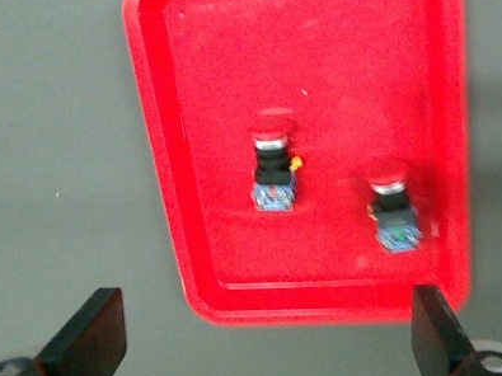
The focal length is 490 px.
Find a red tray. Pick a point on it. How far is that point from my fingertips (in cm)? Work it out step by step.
Where the fingertips would meet: at (270, 318), depth ≈ 16.4 cm
Red tray: at (338, 37), depth ≈ 41.1 cm
Ahead = object depth − fingertip depth = 41.1 − 16.4 = 24.7 cm
Right of the fingertips ≈ 4.1 cm
Down from the fingertips ≈ -14.2 cm
Distance = √(ahead² + right² + down²) = √(24.7² + 4.1² + (-14.2)²) = 28.8 cm
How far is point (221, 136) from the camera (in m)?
0.452
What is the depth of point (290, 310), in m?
0.477
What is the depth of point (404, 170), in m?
0.430
